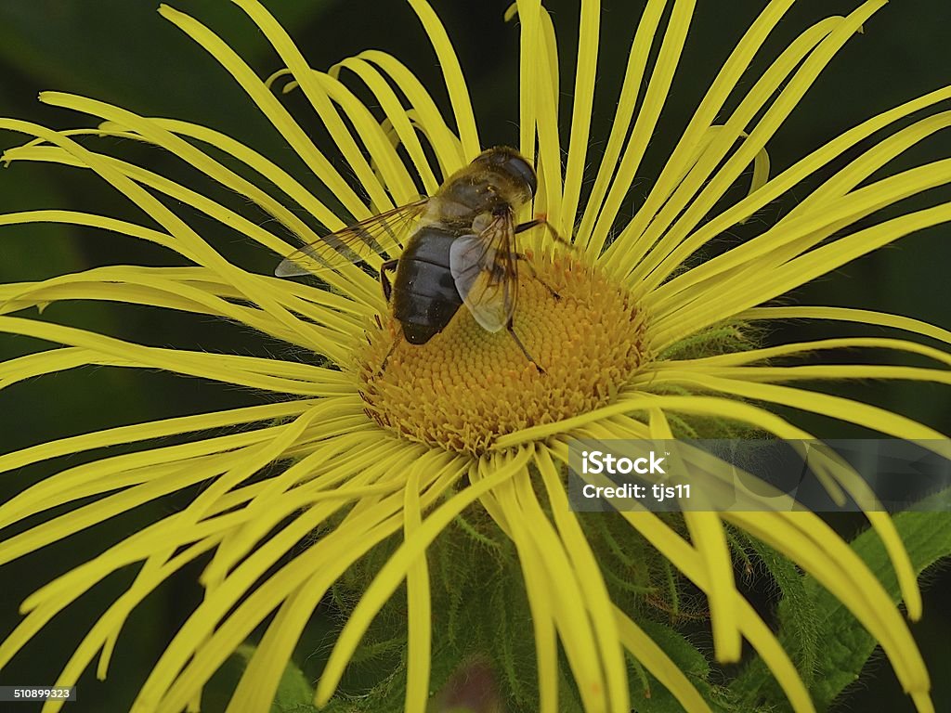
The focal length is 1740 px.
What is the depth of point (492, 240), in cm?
11.9
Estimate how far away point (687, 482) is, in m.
0.10
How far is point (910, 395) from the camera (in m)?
0.13
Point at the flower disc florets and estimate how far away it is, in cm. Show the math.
Pixel: (500, 373)
Opposite edges: (368, 410), (642, 317)
Span in the image = sqrt((642 - 368)^2 + (410 - 317)^2) = 289 px
True span: about 2.0 cm
Depth = focal length * true span / span in the image = 1740 * 2.0 / 289 = 12.0 cm
